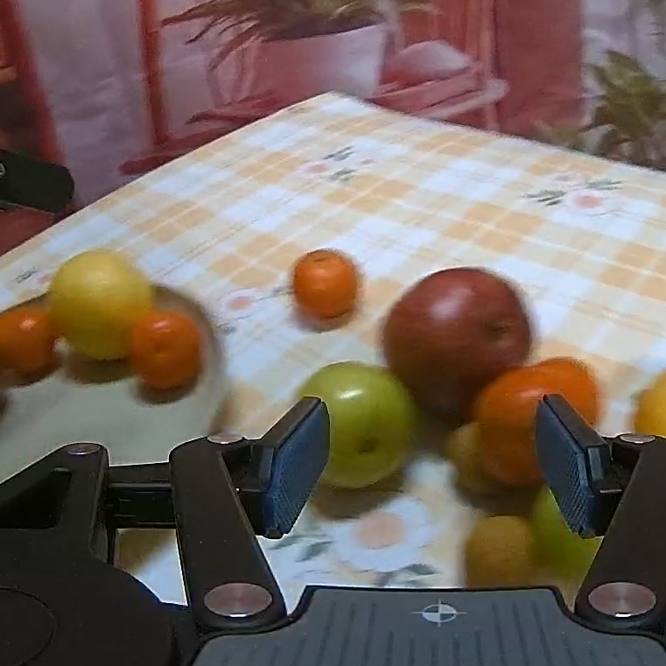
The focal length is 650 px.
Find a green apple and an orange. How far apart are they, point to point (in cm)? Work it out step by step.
Green apple: at (371, 408), depth ≈ 22.6 cm
Orange: at (166, 348), depth ≈ 28.1 cm
Difference in the image plane ≈ 10.1 cm
Depth difference = 28.1 - 22.6 = 5.5 cm
Straight-line distance = √(difference in the image plane² + depth difference²) = √(10.1² + 5.5²) = 11.5 cm
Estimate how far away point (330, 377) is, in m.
0.235
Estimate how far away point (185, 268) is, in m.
0.395
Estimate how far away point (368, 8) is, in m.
0.685
